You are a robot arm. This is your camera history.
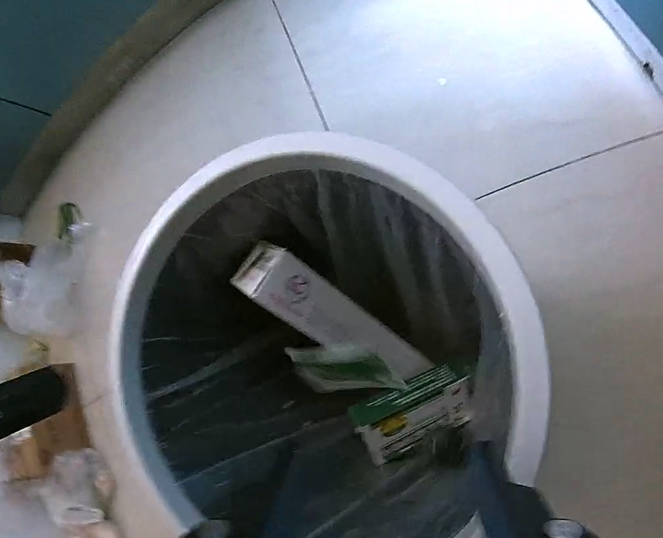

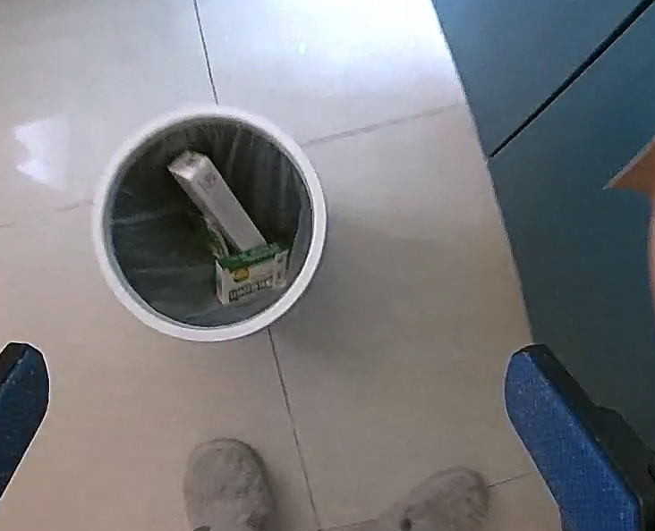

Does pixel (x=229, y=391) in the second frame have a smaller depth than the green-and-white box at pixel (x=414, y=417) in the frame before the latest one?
No
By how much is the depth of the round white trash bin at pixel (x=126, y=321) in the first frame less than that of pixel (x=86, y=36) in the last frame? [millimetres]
594 millimetres
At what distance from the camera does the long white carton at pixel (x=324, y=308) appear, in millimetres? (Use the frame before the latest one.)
245 millimetres
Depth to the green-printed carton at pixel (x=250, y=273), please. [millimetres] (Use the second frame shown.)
687 millimetres
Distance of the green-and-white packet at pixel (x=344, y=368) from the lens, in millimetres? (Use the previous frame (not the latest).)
276 millimetres
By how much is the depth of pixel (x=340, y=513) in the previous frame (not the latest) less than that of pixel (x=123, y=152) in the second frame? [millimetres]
336 millimetres
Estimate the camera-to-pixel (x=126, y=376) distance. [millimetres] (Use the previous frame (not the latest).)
222 millimetres
